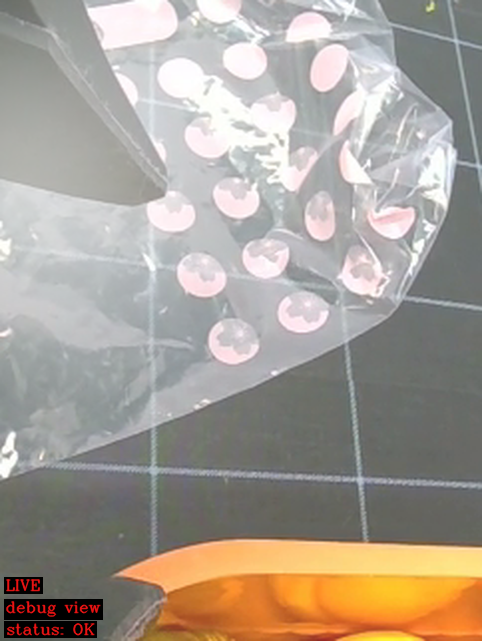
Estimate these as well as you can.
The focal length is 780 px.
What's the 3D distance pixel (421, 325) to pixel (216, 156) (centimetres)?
15.0

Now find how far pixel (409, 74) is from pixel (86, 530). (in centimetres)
36.6

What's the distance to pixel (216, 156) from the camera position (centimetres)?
45.0

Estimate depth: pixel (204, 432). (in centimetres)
37.7

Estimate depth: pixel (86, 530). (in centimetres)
33.9

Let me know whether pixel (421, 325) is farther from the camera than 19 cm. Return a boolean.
true

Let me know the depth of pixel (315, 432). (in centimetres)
39.7

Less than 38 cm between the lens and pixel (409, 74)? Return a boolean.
false

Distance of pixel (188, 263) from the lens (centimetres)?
41.4

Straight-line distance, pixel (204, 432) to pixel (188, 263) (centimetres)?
9.2

